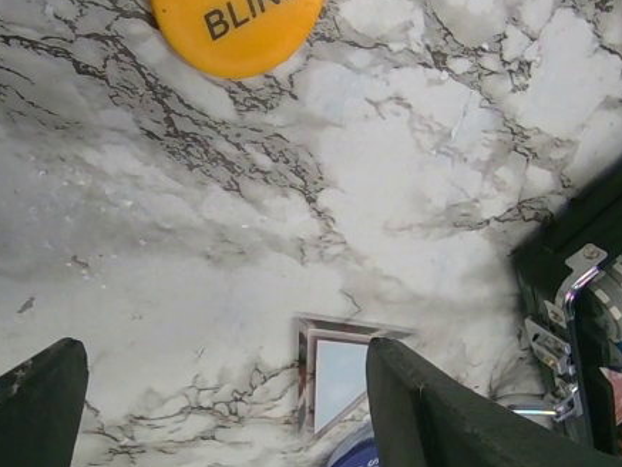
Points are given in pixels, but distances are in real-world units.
Between point (557, 279) and point (404, 331), what's the distance?
=> 0.066 m
Between point (560, 222) and point (227, 434), what's the distance?
=> 0.173 m
Between point (471, 181) and point (289, 239), what's the distance?
=> 0.081 m
Tell me which of point (22, 402) and point (560, 222) sits nearer to the lens.
=> point (22, 402)
the depth at point (471, 181)?
=> 0.245 m
If I'm looking through this camera, how far away is point (289, 239)?
=> 0.210 m
What's the distance to point (227, 434) from the camera position?
=> 0.242 m
How far off is point (557, 279) from whoever took this picture?
=> 0.263 m
